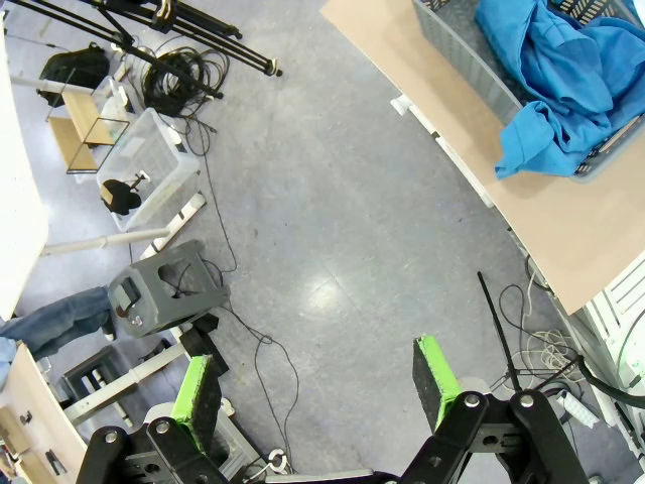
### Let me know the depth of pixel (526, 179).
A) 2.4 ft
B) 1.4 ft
B) 1.4 ft

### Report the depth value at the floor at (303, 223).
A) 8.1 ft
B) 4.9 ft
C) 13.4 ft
B) 4.9 ft

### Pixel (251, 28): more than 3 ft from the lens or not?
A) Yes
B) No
A) Yes

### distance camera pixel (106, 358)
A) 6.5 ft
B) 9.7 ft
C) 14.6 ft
A) 6.5 ft

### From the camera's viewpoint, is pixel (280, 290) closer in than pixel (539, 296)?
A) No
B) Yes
A) No

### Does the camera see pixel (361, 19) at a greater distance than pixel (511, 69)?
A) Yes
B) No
A) Yes

